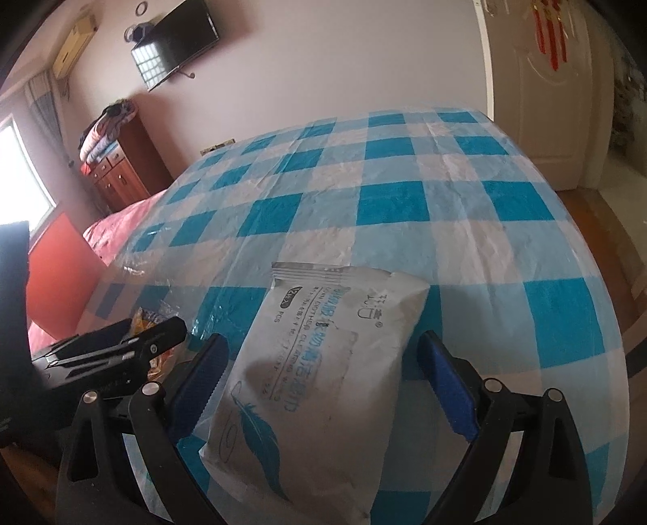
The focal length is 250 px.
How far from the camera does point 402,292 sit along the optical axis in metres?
0.124

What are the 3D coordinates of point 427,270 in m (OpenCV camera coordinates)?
(0.064, 0.002, 0.147)

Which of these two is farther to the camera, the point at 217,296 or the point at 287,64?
the point at 287,64

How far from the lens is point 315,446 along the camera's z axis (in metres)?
0.079

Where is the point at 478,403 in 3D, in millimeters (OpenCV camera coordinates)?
(50, 45, 62)

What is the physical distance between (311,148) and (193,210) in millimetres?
186

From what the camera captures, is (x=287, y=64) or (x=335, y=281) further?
(x=287, y=64)

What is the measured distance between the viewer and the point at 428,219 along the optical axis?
0.175 m

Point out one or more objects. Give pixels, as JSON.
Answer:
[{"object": "wall-mounted television", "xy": [174, 45]}, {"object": "white door", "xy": [546, 97]}, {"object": "wooden dresser", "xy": [117, 170]}]

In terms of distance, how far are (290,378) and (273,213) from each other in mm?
170

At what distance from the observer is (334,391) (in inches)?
3.66

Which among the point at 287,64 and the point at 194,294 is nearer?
the point at 194,294

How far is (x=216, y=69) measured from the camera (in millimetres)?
1066

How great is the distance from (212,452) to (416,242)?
0.174 m

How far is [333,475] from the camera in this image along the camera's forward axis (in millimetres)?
70

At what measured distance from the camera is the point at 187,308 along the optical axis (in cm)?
18.4

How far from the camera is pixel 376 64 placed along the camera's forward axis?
3.121ft

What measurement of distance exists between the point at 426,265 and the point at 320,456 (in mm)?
124
